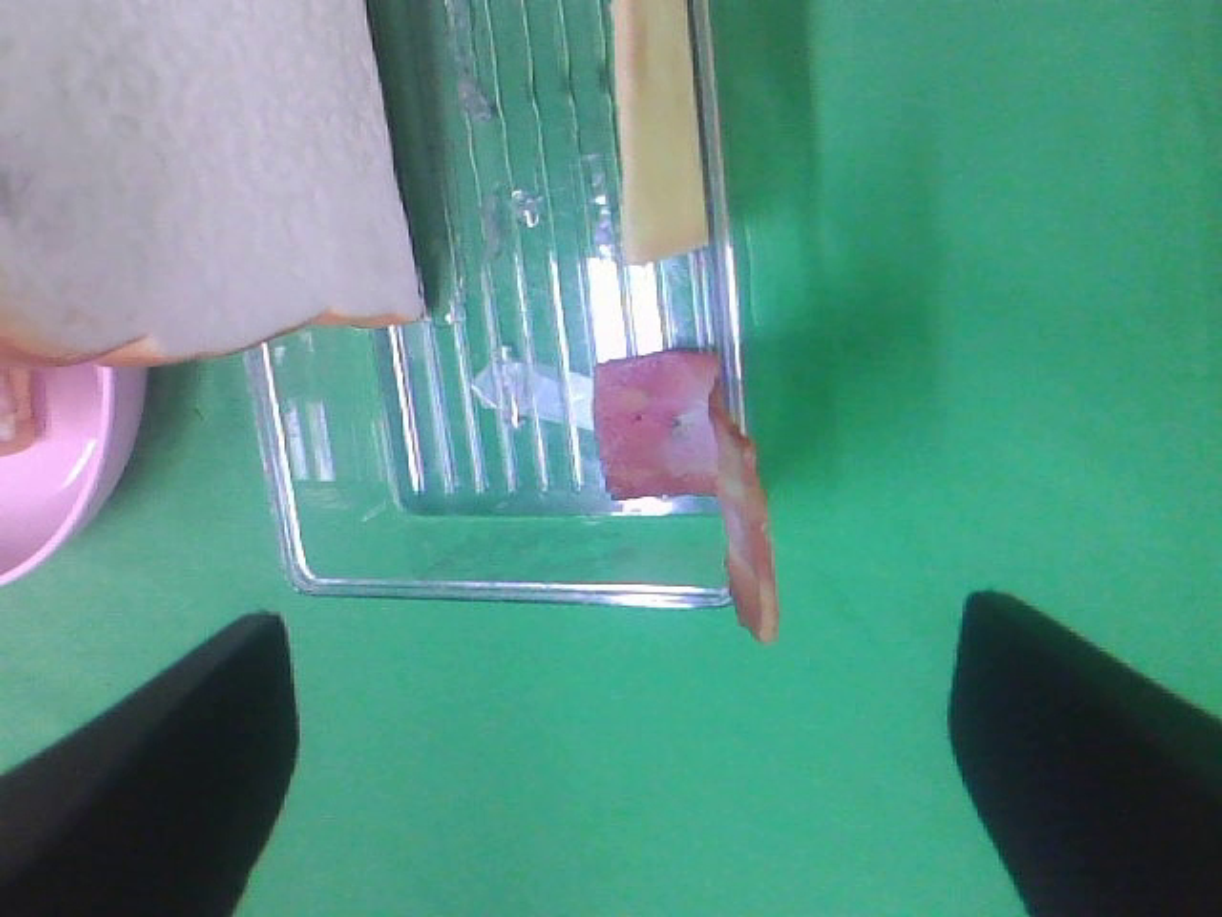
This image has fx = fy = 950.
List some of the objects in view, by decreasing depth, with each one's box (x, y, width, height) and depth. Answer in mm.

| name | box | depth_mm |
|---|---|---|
| pink bowl | [0, 365, 147, 221] | 343 |
| clear plastic tray | [248, 0, 495, 608] | 304 |

